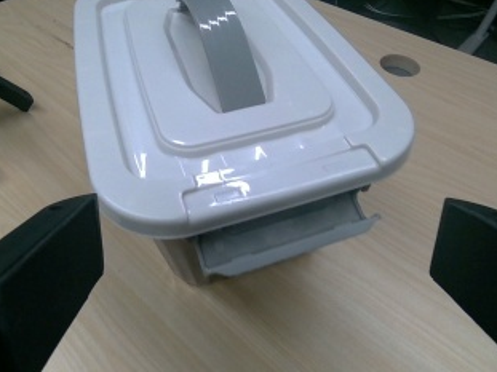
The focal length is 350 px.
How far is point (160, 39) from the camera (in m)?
0.226
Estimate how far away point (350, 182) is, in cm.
16.2
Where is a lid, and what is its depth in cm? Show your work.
Position in the image: (245, 120)
Opposite edges: (80, 113), (409, 113)
Size in the image = 409 - 80 = 329 px
Real size ~ 17.3 cm
Depth = focal length * real size / size in the image = 350 * 17.3 / 329 = 18.4 cm
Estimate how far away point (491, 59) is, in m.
1.708
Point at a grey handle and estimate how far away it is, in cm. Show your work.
Position in the image: (235, 48)
Opposite edges: (206, 55), (246, 38)
Size in the image = sqrt((246 - 206)**2 + (55 - 38)**2) = 43 px
Real size ~ 2.4 cm
Depth = focal length * real size / size in the image = 350 * 2.4 / 43 = 19.5 cm
